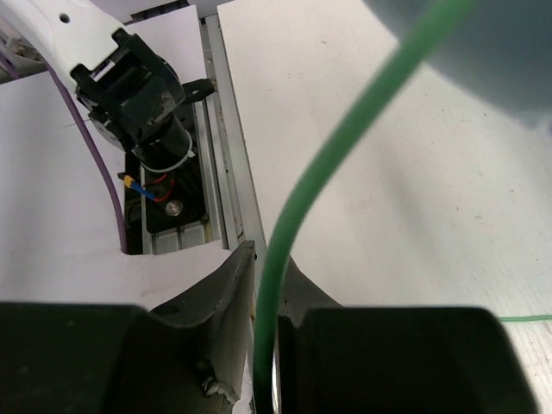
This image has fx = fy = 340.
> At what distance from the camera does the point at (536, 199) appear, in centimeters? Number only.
31.5
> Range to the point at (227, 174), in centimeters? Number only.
40.2
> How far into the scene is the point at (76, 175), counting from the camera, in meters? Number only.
0.438
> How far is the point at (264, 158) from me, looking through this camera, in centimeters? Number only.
39.3
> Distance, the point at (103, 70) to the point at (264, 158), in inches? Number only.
7.2
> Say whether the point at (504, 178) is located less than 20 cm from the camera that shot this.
no
